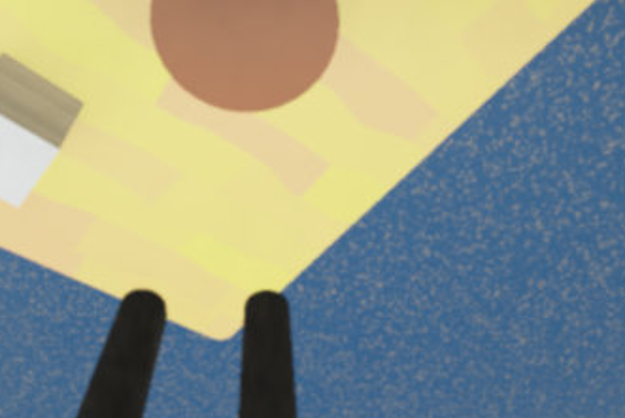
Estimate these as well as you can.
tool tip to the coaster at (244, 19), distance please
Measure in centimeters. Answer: About 18.6 centimetres.
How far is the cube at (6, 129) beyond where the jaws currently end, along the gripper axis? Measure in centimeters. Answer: It's 15.2 centimetres.
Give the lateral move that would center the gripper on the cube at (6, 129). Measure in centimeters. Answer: 10.6 centimetres left or so.
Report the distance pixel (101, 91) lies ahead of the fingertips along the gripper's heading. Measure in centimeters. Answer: 19.7 centimetres along the approach axis.
